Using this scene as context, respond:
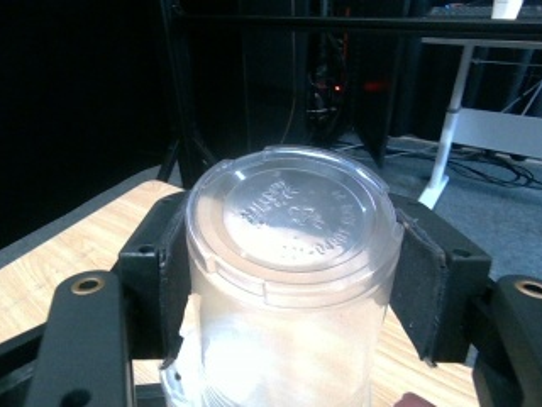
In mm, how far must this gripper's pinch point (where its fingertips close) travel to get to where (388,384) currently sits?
306

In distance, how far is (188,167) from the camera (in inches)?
65.26

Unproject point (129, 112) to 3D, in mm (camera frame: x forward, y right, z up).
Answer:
(1367, -540, 346)

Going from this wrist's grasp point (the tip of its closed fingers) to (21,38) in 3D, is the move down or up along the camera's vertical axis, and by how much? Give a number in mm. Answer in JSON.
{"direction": "up", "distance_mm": 471}

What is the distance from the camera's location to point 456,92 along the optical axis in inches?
57.50

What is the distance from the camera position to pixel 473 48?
4.536 feet

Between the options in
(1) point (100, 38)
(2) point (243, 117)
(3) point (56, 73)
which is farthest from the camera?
(2) point (243, 117)

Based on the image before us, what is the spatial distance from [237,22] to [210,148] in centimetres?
63.2

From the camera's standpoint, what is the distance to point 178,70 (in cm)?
143.4

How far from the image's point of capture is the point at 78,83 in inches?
45.30

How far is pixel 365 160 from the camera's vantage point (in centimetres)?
199.9

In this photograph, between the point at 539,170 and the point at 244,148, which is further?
the point at 539,170

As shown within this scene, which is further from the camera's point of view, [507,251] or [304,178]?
[507,251]

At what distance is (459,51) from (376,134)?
0.616m

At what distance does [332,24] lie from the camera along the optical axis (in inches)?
39.38

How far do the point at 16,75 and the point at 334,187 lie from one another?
1208mm

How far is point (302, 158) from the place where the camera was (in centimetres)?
10.4

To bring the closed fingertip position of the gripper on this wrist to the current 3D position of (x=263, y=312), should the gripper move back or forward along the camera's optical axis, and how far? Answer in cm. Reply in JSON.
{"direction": "back", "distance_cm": 3.6}

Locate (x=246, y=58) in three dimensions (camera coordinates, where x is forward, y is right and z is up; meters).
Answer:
(1.369, -0.094, 0.541)

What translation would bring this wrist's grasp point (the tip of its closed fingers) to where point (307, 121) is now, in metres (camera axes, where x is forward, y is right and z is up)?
(1.640, 0.167, 0.397)

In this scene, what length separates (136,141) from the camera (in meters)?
1.428

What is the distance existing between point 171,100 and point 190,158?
0.879ft

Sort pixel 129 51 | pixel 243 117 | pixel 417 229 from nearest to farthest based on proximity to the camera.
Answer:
pixel 417 229 < pixel 129 51 < pixel 243 117

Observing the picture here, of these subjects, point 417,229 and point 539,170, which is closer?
point 417,229

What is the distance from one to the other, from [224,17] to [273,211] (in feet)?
4.265

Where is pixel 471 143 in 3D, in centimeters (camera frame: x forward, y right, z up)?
(154.6, 81.5, 24.5)

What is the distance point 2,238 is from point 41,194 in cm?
17.0
